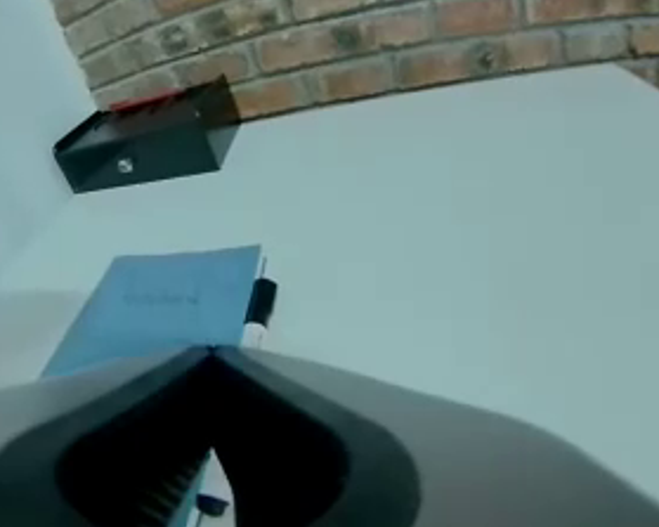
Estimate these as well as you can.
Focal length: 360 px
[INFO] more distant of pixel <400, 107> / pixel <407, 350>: pixel <400, 107>
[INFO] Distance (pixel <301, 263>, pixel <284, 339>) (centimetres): 6.6
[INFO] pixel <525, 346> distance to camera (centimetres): 20.4
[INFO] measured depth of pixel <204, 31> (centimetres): 39.4
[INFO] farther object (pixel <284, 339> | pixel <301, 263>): pixel <301, 263>
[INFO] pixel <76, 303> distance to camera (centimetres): 27.0
